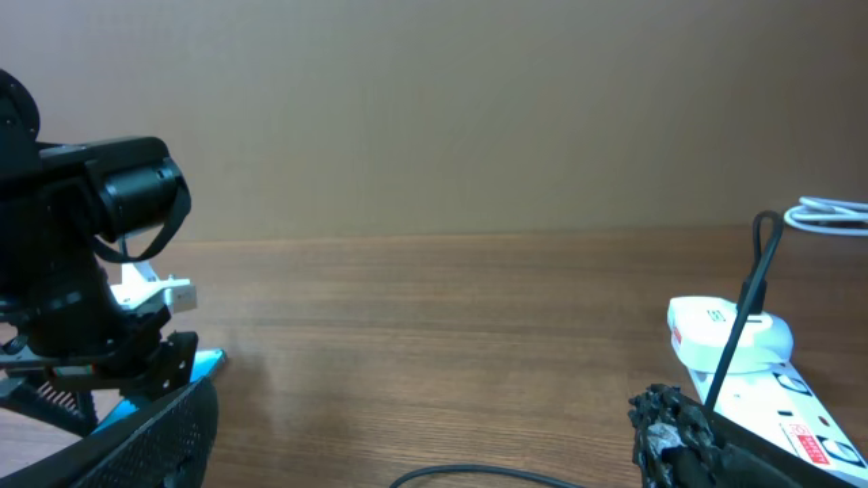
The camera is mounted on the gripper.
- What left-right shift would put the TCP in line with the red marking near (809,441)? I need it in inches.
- Right 8.6 inches.
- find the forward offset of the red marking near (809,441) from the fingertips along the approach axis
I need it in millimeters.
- Approx. 111 millimeters.
